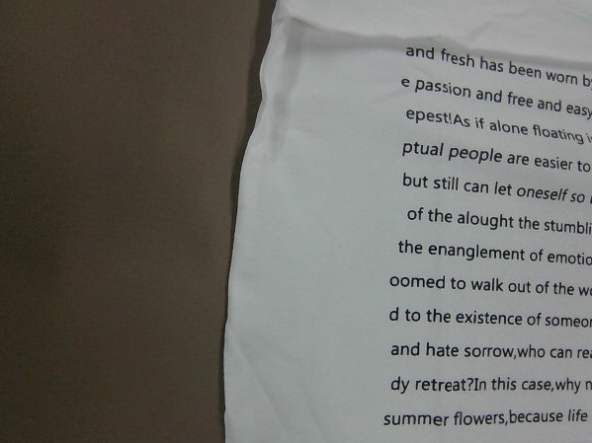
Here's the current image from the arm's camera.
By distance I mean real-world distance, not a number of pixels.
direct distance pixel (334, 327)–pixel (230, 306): 6.8 cm
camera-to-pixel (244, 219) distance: 28.3 cm
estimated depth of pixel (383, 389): 29.9 cm
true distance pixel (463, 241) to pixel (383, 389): 11.2 cm
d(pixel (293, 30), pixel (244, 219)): 12.6 cm
